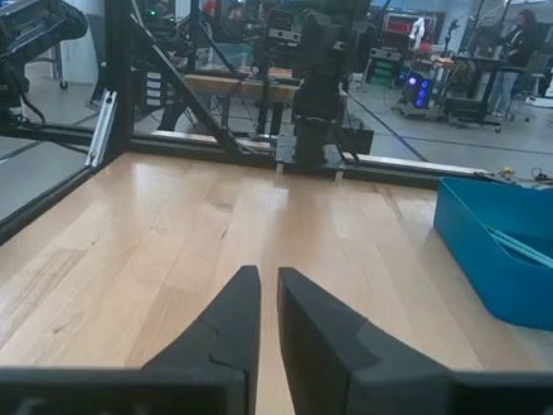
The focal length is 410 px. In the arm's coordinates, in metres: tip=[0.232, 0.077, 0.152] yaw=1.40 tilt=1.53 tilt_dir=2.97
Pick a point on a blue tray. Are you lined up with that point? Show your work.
Blue tray: pixel (537, 297)
Going straight down, the gripper lands: below the image
Gap right in the image: about 0.279 m
Gap up in the image: about 0.222 m
Image right, in the arm's axes = (cos(yaw), sin(yaw)) = (cos(1.40), sin(1.40)) = (0.170, 0.985)
Image up, in the arm's axes = (-sin(yaw), cos(yaw)) = (-0.985, 0.170)
Move = gap right * image right + gap up * image up = 0.279 * (0.170, 0.985) + 0.222 * (-0.985, 0.170) = (-0.171, 0.313) m
Goal = tip + move = (0.232, 0.077) + (-0.171, 0.313) = (0.061, 0.390) m
Distance to move = sqrt((-0.171)^2 + 0.313^2) = 0.357 m
Lined up (within 0.02 m)? 0.357 >= 0.02, so no
